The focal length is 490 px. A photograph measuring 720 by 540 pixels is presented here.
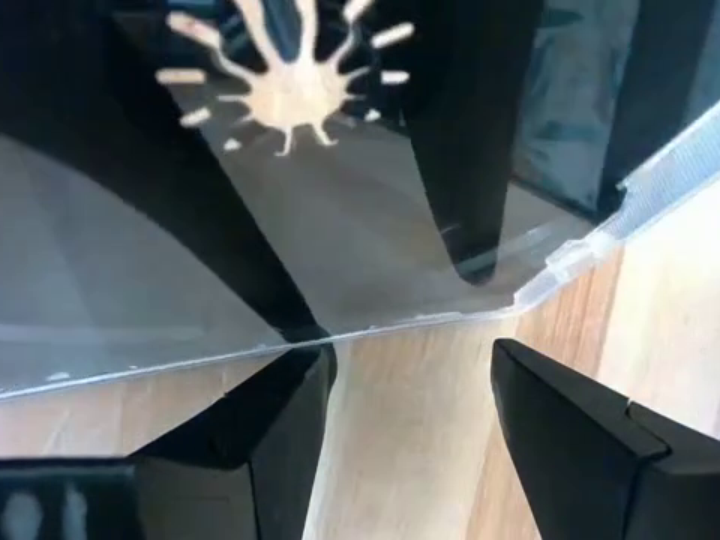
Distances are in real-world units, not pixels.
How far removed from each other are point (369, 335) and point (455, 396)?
30mm

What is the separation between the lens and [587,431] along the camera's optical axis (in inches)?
2.68

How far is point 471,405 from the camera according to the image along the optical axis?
0.13 metres

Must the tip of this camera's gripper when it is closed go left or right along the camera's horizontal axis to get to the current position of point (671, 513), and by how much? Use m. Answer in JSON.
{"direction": "right", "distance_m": 0.023}

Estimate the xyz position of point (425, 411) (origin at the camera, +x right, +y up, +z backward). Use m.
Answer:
(0.017, -0.037, -0.126)

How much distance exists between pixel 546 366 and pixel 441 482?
0.06m

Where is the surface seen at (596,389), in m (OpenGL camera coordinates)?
(0.039, -0.020, -0.079)

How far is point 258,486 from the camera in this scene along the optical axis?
0.198ft

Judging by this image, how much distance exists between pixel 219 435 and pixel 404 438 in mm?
72

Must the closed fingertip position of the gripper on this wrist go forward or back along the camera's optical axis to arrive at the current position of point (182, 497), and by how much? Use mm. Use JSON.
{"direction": "back", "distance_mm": 69}

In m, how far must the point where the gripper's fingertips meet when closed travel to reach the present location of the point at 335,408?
0.02

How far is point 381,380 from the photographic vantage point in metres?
0.12

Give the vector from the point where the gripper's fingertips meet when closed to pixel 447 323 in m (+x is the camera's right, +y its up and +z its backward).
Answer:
(0.011, 0.006, -0.018)

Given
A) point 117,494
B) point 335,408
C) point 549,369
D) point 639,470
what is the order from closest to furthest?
point 117,494
point 639,470
point 549,369
point 335,408

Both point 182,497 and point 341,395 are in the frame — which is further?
point 341,395

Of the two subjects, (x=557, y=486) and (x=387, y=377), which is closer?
(x=557, y=486)

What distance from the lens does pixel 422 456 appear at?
0.13m

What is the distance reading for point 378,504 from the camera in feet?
0.41

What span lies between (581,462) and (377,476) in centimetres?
6.5

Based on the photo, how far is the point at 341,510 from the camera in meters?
0.12

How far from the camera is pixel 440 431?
12.8cm

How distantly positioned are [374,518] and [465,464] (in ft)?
0.09

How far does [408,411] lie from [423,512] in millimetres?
29

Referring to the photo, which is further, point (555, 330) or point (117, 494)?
point (555, 330)

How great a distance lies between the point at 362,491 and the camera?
0.12 metres

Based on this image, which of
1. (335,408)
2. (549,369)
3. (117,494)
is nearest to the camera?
(117,494)

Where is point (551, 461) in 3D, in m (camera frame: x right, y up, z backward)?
(0.031, -0.031, -0.078)
